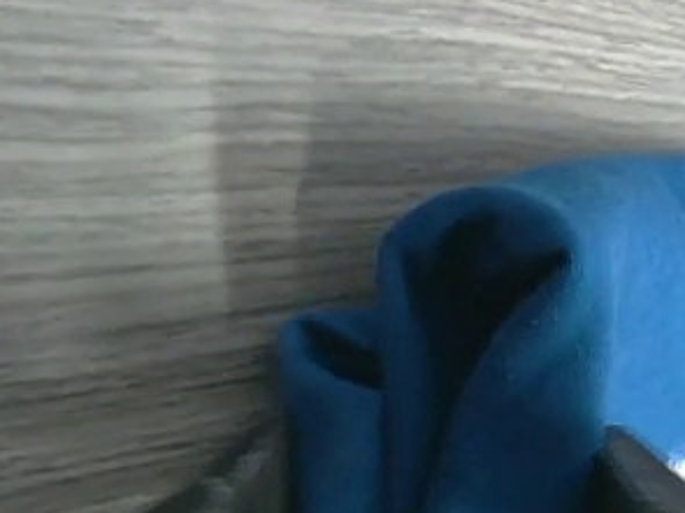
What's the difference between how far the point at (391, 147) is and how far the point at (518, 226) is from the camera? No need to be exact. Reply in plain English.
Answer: About 30 mm further away.
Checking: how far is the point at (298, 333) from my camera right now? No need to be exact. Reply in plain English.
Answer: The camera is 142 mm from the point at (298, 333).
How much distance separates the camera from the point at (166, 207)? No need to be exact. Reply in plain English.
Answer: Depth: 136 mm.
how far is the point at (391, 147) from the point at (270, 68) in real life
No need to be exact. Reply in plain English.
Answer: About 26 mm apart.
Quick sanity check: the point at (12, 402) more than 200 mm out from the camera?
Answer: nope
